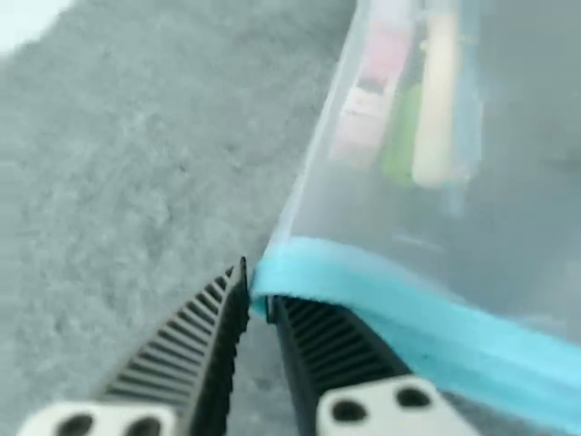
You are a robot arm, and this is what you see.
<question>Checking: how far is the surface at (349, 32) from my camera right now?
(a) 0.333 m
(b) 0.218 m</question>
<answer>b</answer>
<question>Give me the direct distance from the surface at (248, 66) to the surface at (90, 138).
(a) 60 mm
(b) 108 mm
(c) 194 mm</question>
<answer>b</answer>
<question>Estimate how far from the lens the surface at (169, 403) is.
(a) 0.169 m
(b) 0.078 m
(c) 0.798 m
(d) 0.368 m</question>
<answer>b</answer>
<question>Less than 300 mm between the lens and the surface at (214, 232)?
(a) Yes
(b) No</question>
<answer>a</answer>
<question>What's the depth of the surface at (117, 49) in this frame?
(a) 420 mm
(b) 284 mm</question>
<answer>b</answer>
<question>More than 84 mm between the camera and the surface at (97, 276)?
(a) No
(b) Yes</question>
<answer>b</answer>
